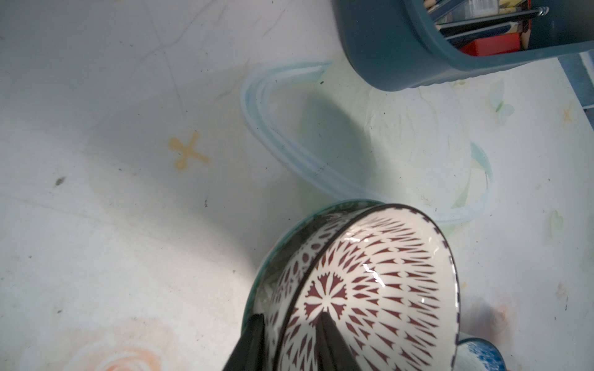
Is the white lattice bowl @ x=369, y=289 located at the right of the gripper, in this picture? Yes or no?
Yes.
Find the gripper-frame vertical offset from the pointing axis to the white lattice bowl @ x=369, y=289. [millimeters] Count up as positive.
-27
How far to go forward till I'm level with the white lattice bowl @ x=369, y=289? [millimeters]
36
